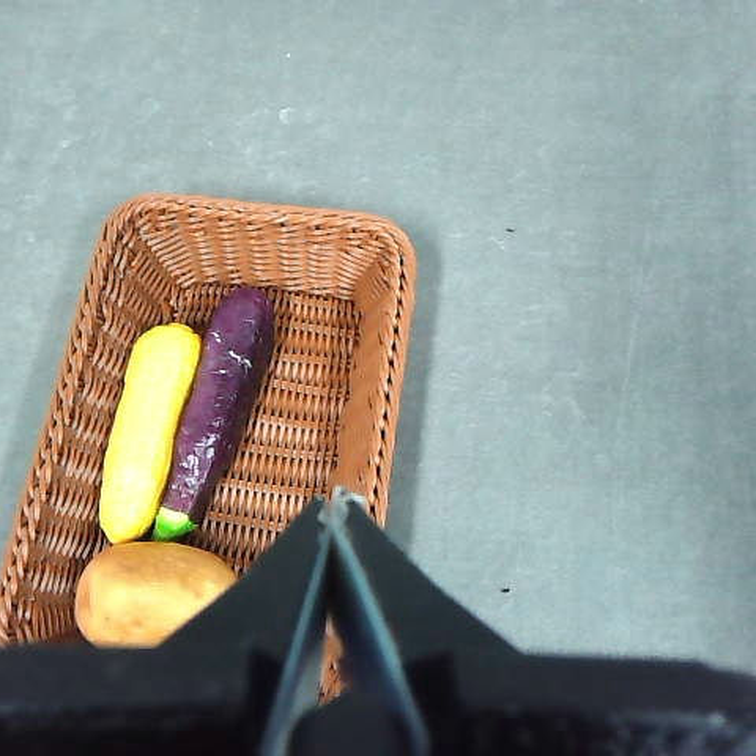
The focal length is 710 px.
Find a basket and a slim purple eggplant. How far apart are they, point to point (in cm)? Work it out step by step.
Basket: pixel (367, 337), depth: about 44.2 cm
Slim purple eggplant: pixel (214, 403), depth: about 41.2 cm
Offset across the image: about 9.9 cm
Depth offset = 44.2 - 41.2 = 3.0 cm
Distance = sqrt(offset across the image^2 + depth offset^2) = sqrt(9.9^2 + 3.0^2) = 10.3 cm
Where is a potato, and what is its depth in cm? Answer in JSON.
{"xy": [142, 591], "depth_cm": 35.9}
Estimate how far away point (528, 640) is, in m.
0.414
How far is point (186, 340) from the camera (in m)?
0.427
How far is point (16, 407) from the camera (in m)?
0.470
